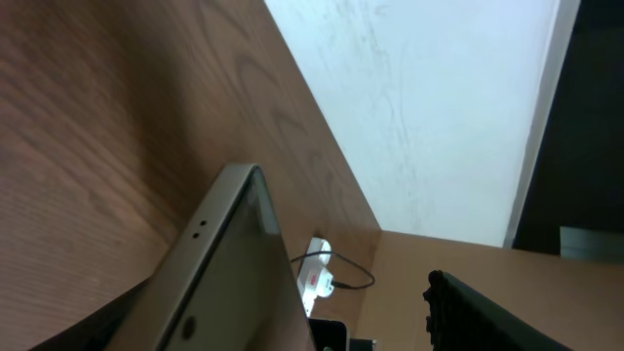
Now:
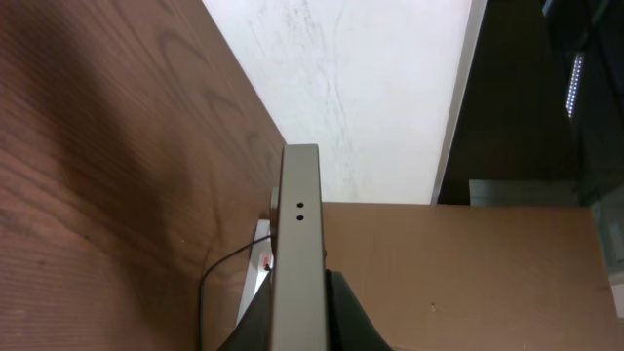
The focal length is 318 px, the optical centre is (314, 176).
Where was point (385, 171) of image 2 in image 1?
[451, 204]
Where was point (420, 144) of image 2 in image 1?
[492, 179]
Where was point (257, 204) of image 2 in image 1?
[312, 222]
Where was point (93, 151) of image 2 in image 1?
[169, 154]
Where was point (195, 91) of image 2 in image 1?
[264, 109]
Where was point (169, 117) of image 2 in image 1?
[237, 130]
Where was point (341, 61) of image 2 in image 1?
[406, 88]
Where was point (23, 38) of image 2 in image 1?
[131, 59]
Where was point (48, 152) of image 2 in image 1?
[134, 151]
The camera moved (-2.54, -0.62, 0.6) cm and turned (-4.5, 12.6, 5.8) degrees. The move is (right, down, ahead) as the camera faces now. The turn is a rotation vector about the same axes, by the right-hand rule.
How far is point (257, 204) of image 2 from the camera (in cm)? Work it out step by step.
Match in image 1: (312, 222)
Lens distortion: small
Corrected for the turn = (312, 222) rotated by (4.5, -12.6, -5.8) degrees = (245, 201)
Disparity in x = 245 - 257 = -12 px
Pixels from centre = 245 - 314 = -69 px
Depth = (focal length * move right - pixels from centre * move ahead) / disparity = (318 * (-2.54) - (-69) * 0.6) / (-12) = (-807.72 - (-41.4)) / (-12) = -766.32 / (-12) = 63.9 cm
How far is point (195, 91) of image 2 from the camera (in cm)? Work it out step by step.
Match in image 1: (264, 109)
Lens distortion: small
Corrected for the turn = (264, 109) rotated by (4.5, -12.6, -5.8) degrees = (178, 87)
Disparity in x = 178 - 195 = -17 px
Pixels from centre = 178 - 314 = -136 px
Depth = (focal length * move right - pixels from centre * move ahead) / disparity = (318 * (-2.54) - (-136) * 0.6) / (-17) = (-807.72 - (-81.6)) / (-17) = -726.12 / (-17) = 42.7 cm
